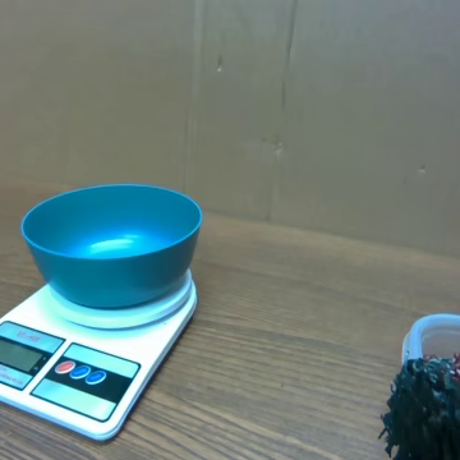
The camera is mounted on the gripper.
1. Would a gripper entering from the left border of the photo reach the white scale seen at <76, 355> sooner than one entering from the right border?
Yes
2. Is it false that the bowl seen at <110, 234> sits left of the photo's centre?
No
